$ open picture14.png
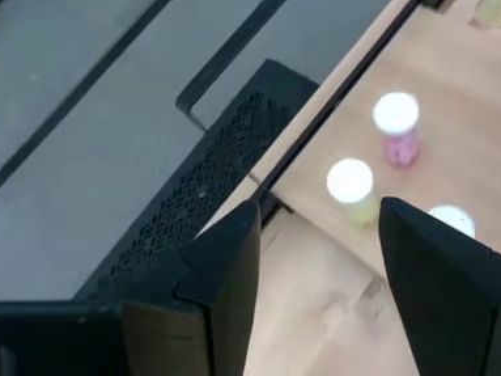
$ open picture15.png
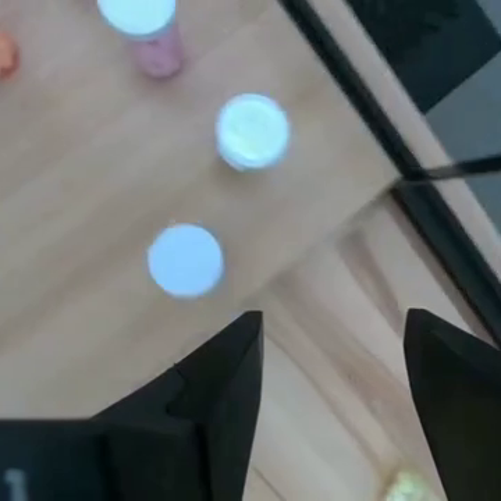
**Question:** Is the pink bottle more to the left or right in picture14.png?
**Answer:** Right

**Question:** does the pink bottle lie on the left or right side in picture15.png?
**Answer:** Left

